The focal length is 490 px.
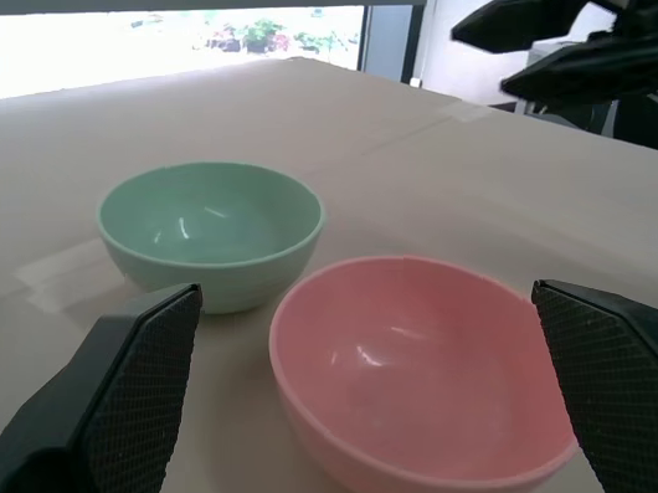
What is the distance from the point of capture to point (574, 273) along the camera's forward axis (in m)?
0.36

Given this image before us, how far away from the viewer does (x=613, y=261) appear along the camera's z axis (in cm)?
38.0

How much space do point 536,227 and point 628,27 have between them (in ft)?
0.65

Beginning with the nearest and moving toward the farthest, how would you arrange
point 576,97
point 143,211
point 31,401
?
1. point 31,401
2. point 576,97
3. point 143,211

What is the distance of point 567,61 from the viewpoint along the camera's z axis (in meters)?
0.24

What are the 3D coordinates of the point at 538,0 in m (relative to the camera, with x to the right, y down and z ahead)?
(0.120, -0.141, 0.282)

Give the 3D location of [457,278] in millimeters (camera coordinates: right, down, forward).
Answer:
(70, 18, 268)

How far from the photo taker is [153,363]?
0.08 m

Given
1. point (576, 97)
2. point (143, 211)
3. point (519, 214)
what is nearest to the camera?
point (576, 97)

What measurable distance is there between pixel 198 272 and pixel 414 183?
28.2 centimetres

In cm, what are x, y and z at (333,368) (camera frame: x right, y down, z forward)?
(0.2, 6.3, 25.4)

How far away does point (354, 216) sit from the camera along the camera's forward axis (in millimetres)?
410

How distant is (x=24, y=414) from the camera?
0.06 meters

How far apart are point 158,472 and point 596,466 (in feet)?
0.23

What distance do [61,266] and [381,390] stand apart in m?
0.23

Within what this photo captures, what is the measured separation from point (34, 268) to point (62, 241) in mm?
35

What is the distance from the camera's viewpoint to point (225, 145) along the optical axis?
52.5 cm

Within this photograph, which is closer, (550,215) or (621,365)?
(621,365)

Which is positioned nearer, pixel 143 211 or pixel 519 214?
pixel 143 211

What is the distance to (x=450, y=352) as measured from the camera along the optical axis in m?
0.27

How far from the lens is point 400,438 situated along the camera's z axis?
22.2cm

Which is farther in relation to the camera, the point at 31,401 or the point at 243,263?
the point at 243,263

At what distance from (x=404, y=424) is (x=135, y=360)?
7.28 inches
